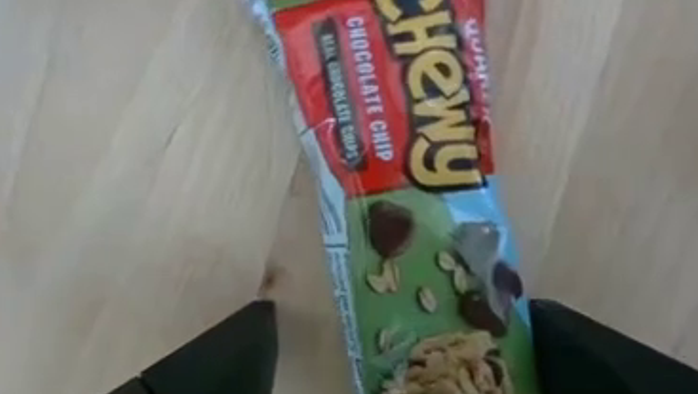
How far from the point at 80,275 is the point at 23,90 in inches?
1.28

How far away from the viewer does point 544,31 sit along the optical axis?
0.348 feet

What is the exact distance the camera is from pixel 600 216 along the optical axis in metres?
0.107

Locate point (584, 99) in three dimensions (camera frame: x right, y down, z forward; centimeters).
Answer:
(4.0, -1.6, 10.6)

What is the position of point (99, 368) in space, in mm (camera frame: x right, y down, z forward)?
(-43, 29, 103)

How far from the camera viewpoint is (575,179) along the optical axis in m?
0.106

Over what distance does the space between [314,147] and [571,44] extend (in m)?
0.047

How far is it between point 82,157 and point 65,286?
0.073 ft

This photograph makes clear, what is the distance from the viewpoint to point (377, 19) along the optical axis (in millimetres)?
96

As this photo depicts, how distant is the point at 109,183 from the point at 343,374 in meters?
0.051

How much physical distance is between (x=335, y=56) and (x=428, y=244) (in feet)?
0.106

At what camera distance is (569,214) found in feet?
0.349

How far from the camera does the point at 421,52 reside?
3.78 inches

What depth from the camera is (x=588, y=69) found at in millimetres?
106

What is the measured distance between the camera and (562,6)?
0.106 meters

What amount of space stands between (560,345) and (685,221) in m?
0.037

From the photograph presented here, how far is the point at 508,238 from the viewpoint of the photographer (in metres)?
0.095

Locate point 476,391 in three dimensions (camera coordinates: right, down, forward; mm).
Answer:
(19, 29, 91)
